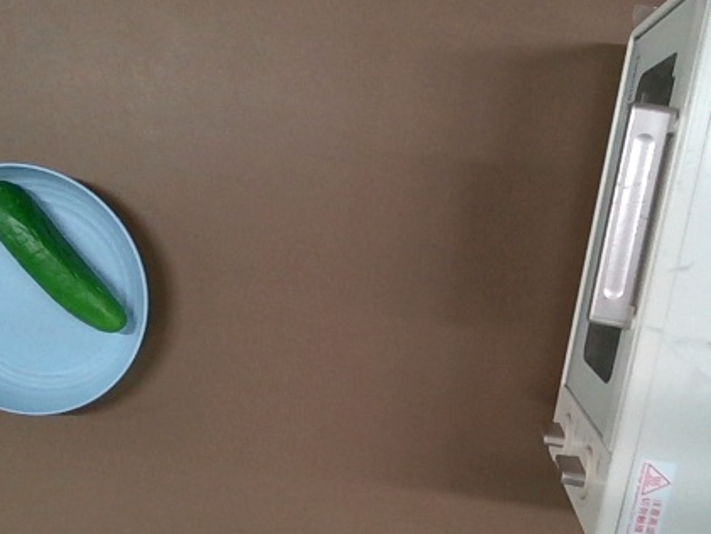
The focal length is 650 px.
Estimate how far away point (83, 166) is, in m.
0.576
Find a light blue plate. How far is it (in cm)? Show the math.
Location: (4, 343)
Edge pixels: (23, 164), (23, 413)
Span in the image = 413 - 164 = 249 px
Real span: about 22.5 cm
Depth = focal length * real span / span in the image = 650 * 22.5 / 249 = 58.7 cm
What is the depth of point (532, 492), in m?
0.623
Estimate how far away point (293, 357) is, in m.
0.604
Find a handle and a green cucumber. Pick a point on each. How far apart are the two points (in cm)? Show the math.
Handle: pixel (649, 120), depth: about 38.1 cm
Green cucumber: pixel (16, 217), depth: about 54.3 cm
Gap in the image plane: about 47.3 cm
Depth gap = 54.3 - 38.1 = 16.2 cm
Total distance = sqrt(gap in the image plane^2 + depth gap^2) = sqrt(47.3^2 + 16.2^2) = 50.0 cm
